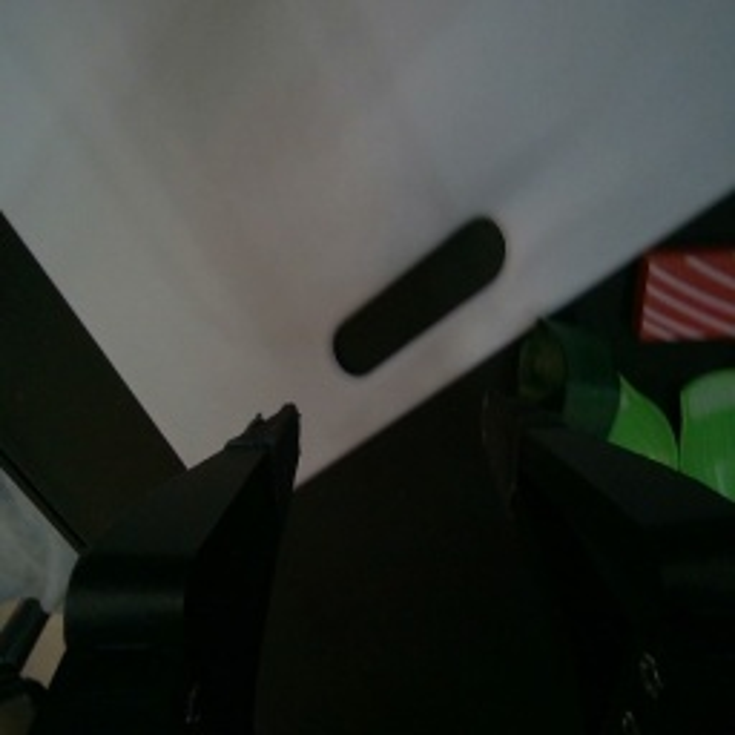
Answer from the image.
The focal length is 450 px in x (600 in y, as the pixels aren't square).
the point at 414,357 depth estimate (inches) ... 8
estimated depth of the point at 569,116 (inches) ... 7
nearer item, the point at 578,50 vs the point at 374,569 ... point at 578,50
Distance (the point at 612,33, the point at 64,673) (inches) ... 8
measured depth of the point at 90,437 (inches) ... 10
the point at 64,673 distance from lens (inches) ... 3
the point at 612,33 z distance from camera (inches) ... 6
the point at 90,437–the point at 569,116 distance (inches) ... 10
